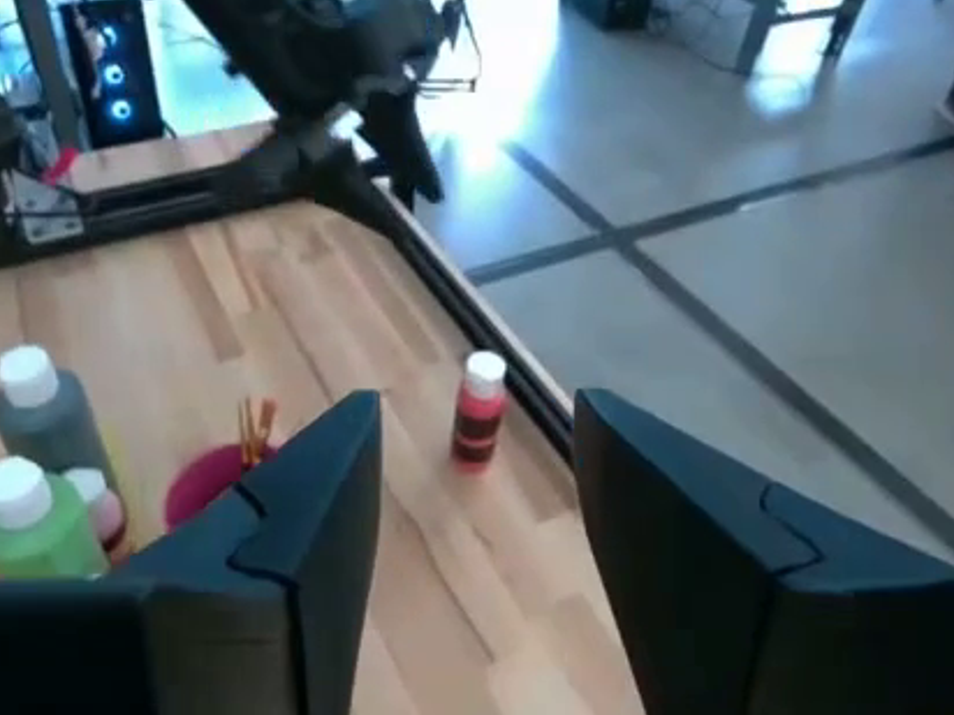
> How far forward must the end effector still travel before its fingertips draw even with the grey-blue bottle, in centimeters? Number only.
26.2
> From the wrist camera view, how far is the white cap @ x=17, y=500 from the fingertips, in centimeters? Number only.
31.1
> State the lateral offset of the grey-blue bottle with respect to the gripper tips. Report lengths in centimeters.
left 21.6
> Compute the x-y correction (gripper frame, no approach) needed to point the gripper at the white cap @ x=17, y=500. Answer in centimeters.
left 19.4, down 15.0
